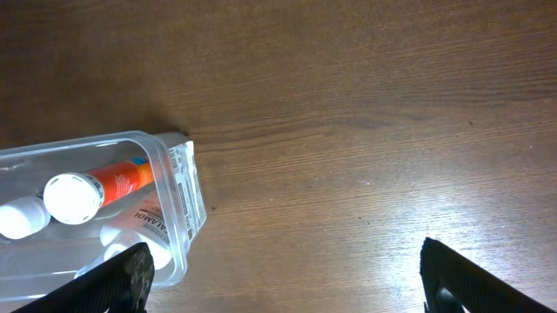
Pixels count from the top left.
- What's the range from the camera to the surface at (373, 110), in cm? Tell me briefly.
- The distance from the camera to the surface at (373, 110) is 29.3 centimeters.
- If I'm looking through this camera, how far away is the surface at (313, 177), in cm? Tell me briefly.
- From where the picture was taken, the surface at (313, 177) is about 31.1 centimeters away.
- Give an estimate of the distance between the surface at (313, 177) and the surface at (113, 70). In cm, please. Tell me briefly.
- The distance separating the surface at (313, 177) and the surface at (113, 70) is roughly 24.9 centimeters.
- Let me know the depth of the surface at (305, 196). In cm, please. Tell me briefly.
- Relative to the camera, the surface at (305, 196) sits at a depth of 31.6 centimeters.
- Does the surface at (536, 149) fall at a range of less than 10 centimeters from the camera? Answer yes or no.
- No.
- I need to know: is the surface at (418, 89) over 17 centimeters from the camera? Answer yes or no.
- Yes.
